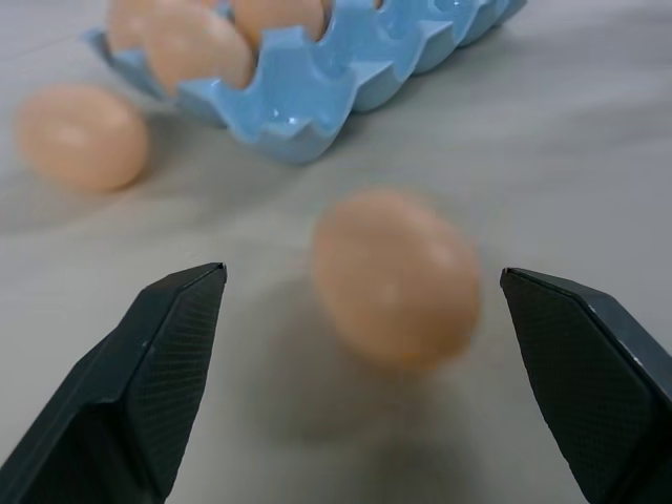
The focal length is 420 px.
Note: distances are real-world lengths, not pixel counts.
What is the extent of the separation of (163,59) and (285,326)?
0.12 m

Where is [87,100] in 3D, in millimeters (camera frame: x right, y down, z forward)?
(-91, -56, 151)

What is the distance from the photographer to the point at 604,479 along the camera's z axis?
65 mm

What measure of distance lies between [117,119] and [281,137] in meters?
0.06

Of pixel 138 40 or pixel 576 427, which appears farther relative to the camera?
pixel 138 40

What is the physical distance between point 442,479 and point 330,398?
31mm

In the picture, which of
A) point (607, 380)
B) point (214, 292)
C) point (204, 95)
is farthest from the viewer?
point (204, 95)

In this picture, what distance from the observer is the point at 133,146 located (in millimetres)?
159

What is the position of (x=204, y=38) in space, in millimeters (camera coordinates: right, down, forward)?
(-51, -83, 160)

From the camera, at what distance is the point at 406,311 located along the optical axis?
0.10 metres

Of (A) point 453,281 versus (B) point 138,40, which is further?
(B) point 138,40

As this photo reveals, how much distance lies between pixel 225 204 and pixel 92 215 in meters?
0.05

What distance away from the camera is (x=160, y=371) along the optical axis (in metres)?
0.07

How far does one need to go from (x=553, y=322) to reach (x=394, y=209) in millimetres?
48

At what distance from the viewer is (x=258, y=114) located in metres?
0.17

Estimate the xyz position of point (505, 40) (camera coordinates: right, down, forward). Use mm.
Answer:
(102, -127, 247)

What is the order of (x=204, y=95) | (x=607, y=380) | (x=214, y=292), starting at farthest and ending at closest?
(x=204, y=95) > (x=214, y=292) > (x=607, y=380)

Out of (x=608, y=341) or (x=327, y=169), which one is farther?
(x=327, y=169)

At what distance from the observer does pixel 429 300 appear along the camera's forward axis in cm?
9.6

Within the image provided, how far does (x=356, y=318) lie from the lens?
0.10m

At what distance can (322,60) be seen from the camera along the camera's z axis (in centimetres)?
18.2

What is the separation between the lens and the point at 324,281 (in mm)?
106

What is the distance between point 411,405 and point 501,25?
0.25m
